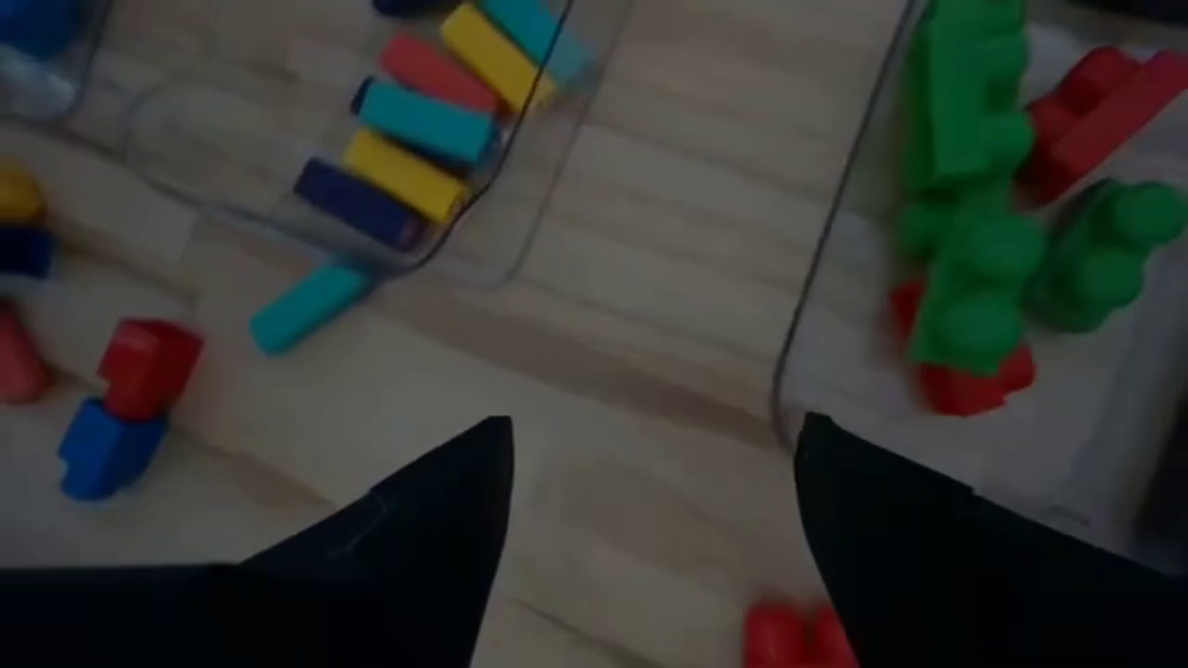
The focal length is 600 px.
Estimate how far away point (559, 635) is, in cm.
31.6
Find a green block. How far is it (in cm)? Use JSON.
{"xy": [1127, 219], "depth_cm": 24.3}
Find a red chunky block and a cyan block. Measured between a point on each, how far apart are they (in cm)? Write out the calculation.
Red chunky block: pixel (145, 368), depth ≈ 34.1 cm
Cyan block: pixel (340, 284), depth ≈ 33.9 cm
Gap in the image plane ≈ 12.3 cm
Depth gap = 34.1 − 33.9 = 0.2 cm
Total distance = √(gap in the image plane² + depth gap²) = √(12.3² + 0.2²) = 12.3 cm
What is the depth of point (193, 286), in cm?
37.4
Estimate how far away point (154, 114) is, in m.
0.390
